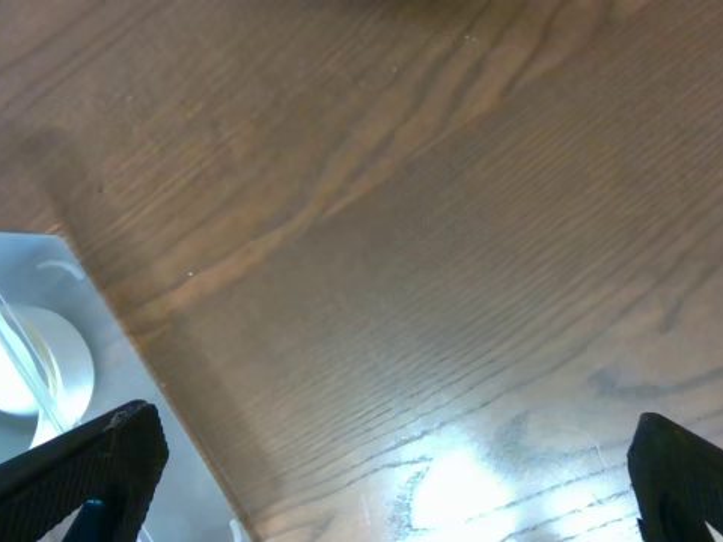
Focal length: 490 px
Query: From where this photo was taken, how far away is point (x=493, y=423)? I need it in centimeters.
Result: 32.2
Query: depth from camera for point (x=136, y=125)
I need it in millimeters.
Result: 361
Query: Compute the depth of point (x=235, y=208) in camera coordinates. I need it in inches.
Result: 13.8
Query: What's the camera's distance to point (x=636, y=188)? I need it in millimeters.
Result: 288
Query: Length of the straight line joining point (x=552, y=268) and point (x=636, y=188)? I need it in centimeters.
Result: 7.0
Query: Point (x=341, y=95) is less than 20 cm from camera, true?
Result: no
